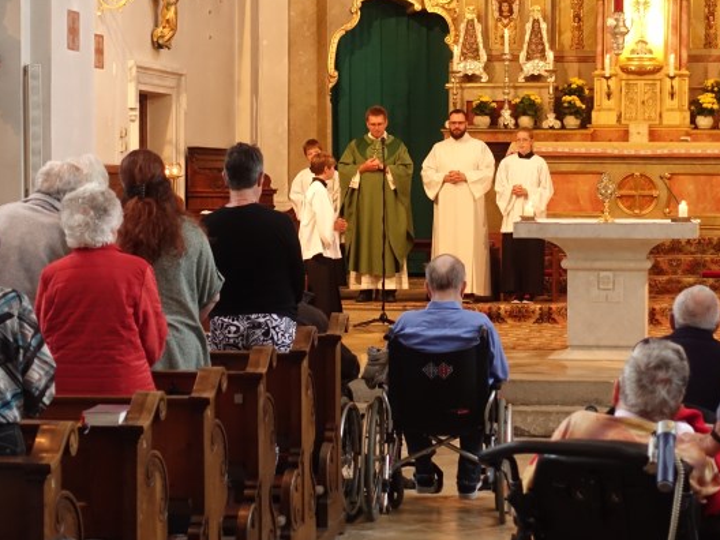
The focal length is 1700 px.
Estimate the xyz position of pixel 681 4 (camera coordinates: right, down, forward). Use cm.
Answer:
(304, -251, 1598)

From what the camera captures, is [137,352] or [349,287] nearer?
[137,352]

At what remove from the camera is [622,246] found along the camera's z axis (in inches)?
426

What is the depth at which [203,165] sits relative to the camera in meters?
14.4

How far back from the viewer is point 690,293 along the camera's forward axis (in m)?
5.98

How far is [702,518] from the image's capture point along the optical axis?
14.2 feet

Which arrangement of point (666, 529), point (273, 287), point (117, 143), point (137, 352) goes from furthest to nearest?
1. point (117, 143)
2. point (273, 287)
3. point (137, 352)
4. point (666, 529)

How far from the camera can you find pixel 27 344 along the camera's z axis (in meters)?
4.25

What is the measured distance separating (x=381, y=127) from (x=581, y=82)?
3.17 metres

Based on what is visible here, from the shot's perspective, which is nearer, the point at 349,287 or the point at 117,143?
the point at 117,143

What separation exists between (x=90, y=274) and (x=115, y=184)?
5.72 metres

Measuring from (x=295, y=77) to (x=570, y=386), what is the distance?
743 cm

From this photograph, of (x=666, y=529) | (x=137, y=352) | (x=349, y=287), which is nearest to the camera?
(x=666, y=529)

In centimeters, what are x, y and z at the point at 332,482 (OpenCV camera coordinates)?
(-12, 91, 735)

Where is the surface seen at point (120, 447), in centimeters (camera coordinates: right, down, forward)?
(-66, 49, 477)

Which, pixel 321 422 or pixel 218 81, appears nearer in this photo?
pixel 321 422

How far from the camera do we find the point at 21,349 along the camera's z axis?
13.9 feet

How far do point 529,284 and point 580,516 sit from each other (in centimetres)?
1058

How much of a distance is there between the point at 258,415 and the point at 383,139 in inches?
324

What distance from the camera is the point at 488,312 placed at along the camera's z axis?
13883mm

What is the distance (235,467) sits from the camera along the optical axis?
6.15m

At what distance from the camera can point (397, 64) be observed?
17.2 m

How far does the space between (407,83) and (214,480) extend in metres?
11.9
